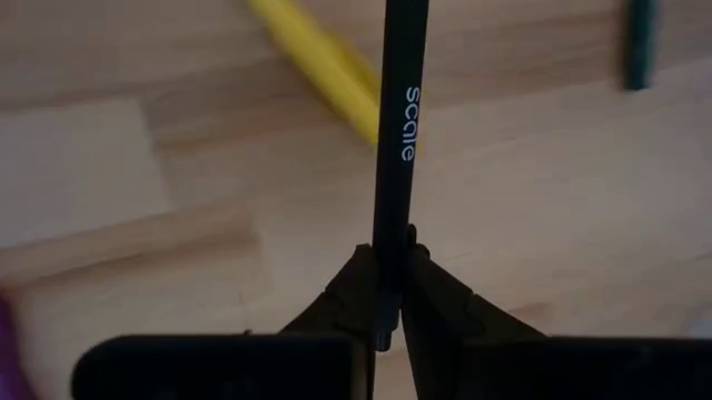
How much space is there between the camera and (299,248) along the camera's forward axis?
0.15 meters

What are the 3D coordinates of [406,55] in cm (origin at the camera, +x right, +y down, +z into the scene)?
(1.0, -3.2, 7.8)

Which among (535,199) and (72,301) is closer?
(72,301)

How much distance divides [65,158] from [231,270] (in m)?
0.07

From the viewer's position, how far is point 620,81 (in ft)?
0.53

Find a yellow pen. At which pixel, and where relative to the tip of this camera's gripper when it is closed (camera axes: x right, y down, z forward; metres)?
[319,68], offset (-0.023, -0.064, 0.011)

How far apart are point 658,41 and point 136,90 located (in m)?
0.21

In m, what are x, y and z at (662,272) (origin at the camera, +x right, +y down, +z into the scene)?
(0.178, 0.041, 0.209)

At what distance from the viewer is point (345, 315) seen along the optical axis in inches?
2.55

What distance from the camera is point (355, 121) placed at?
13.0cm

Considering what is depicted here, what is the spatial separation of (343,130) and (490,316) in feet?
0.30

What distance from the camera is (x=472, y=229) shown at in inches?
6.58

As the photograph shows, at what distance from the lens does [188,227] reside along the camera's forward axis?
0.14 metres

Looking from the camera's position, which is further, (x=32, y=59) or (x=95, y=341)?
(x=95, y=341)

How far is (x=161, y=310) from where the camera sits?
0.14 meters

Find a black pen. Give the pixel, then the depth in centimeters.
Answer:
(397, 122), 8.3 centimeters

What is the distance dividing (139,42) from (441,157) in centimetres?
11.5

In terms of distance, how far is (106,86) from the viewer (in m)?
0.12

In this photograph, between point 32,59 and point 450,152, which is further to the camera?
point 450,152
